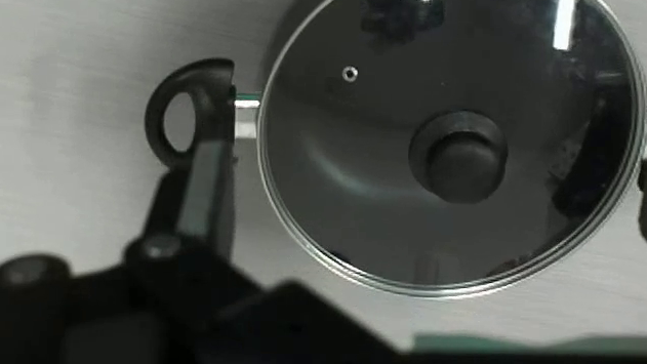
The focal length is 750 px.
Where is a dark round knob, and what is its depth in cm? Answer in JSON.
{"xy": [459, 146], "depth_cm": 46.0}
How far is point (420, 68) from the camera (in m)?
0.486
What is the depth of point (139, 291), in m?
0.111
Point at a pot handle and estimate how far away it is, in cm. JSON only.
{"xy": [204, 79], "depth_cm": 48.3}
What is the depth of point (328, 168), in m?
0.527
